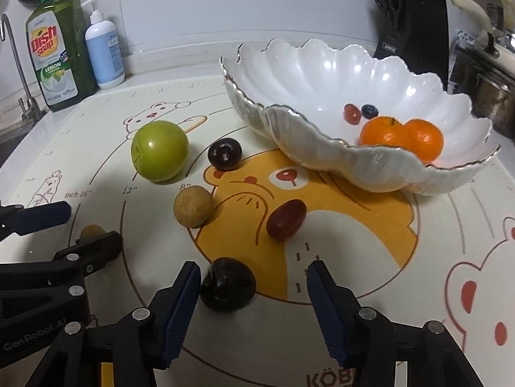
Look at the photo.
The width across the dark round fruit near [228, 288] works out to 2.6 centimeters.
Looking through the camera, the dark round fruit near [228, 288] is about 11.4 centimeters away.
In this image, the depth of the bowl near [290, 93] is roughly 28.2 centimeters.
